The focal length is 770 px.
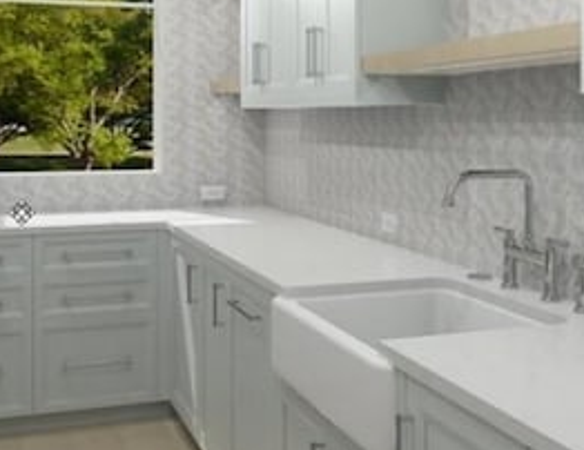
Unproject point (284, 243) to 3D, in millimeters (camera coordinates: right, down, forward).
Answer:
(-39, 62, 2938)

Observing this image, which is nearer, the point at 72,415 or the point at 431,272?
the point at 431,272

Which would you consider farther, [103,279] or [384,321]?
[103,279]

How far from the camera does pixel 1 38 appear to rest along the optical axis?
393cm

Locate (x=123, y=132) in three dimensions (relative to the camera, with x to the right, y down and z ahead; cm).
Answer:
(-94, -52, 419)

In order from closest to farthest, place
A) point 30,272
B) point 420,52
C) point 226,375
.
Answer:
point 420,52 < point 226,375 < point 30,272

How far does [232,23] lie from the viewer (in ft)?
13.4

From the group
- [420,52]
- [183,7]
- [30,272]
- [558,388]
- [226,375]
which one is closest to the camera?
[558,388]

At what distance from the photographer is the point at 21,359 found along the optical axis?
333 cm

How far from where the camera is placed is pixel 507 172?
2161mm

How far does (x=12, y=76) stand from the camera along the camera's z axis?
3.97 m

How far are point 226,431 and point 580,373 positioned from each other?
5.12ft

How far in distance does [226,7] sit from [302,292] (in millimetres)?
2320

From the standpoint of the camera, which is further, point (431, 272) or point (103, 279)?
point (103, 279)

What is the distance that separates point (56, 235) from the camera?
3335mm

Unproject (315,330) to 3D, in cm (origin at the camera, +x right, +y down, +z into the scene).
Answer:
(5, 24, 190)

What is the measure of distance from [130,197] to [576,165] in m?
2.46

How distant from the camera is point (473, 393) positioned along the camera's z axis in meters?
1.40

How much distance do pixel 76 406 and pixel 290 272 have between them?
1559mm

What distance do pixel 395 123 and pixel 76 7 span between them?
80.7 inches

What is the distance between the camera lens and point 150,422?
3.62 metres

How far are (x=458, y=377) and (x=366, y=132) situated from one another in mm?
1791

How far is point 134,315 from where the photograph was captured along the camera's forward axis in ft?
11.5
